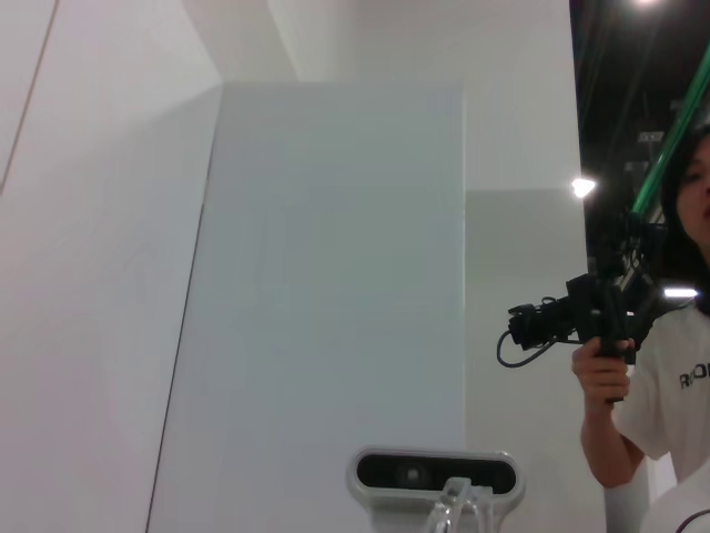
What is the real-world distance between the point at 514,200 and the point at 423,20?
2.753ft

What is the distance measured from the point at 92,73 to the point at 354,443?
0.537 metres

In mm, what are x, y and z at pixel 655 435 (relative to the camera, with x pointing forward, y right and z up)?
(1053, 474, -256)

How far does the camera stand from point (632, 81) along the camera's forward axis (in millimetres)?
4692

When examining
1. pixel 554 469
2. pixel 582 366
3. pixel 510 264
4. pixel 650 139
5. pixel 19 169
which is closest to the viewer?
pixel 19 169

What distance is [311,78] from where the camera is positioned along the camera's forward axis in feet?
6.094

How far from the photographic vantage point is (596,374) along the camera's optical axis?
0.857 meters

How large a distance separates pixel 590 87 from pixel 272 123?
4.342m

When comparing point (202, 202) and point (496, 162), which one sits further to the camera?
point (496, 162)

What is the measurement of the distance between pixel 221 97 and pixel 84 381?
1.896ft

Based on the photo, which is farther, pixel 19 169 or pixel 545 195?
pixel 545 195

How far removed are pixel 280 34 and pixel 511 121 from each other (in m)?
1.050

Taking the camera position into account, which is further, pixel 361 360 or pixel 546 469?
pixel 546 469

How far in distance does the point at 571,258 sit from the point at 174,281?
4.854ft

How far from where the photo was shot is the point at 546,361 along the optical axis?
1.916m

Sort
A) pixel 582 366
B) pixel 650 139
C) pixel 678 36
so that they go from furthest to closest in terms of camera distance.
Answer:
pixel 650 139 > pixel 678 36 > pixel 582 366

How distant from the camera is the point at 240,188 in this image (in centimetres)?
105.2

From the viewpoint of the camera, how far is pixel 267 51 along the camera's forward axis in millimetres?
1466

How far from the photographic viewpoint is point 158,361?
0.893m

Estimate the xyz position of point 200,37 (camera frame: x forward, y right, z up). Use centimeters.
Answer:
(107.7, -23.3, 36.9)

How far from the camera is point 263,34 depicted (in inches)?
56.58

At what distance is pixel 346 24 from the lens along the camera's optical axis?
2.400 meters

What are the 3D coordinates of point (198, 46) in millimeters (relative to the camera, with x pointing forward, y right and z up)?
(1043, -230, 344)
